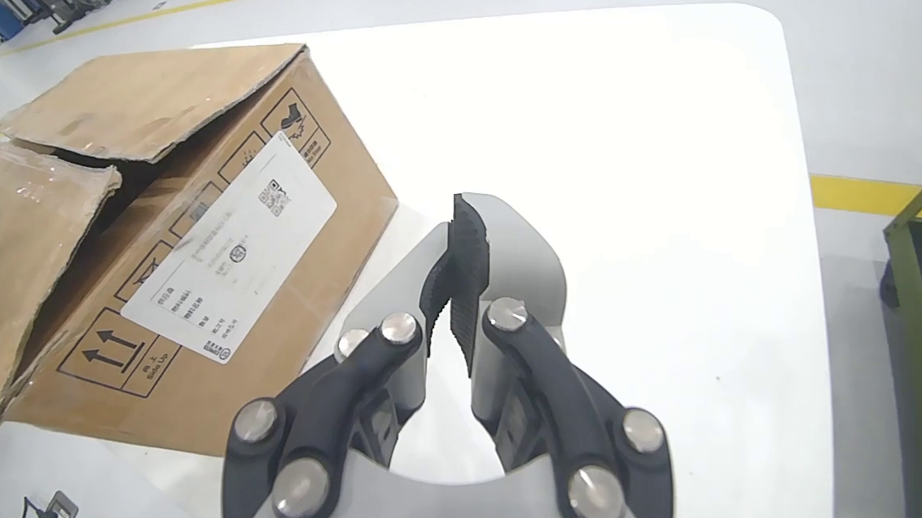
How long is it, the white label?
[1] 211 mm
[2] 125 mm
2
